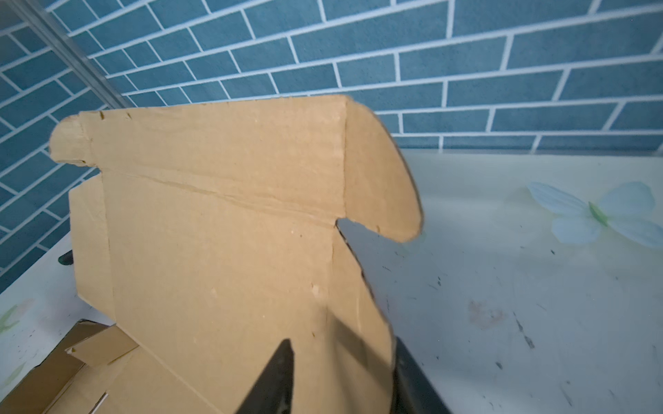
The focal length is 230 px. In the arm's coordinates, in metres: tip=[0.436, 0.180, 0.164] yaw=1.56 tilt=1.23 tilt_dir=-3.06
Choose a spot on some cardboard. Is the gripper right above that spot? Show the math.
Cardboard: pixel (224, 187)
Going straight down, the gripper lands at: (379, 402)
Error right in the picture ≈ -0.050 m
Error up in the picture ≈ 0.067 m
Picture right, in the arm's axes = (cos(yaw), sin(yaw)) = (cos(1.56), sin(1.56)) = (0.011, 1.000)
Picture up, in the arm's axes = (-sin(yaw), cos(yaw)) = (-1.000, 0.011)
Move = error right × picture right + error up × picture up = -0.050 × (0.011, 1.000) + 0.067 × (-1.000, 0.011) = (-0.068, -0.049) m
New position = tip + move = (0.436, 0.180) + (-0.068, -0.049) = (0.368, 0.131) m
Length of the move = √((-0.068)² + (-0.049)²) = 0.084 m
Lined up (within 0.02 m)? 0.084 ≥ 0.02, so no
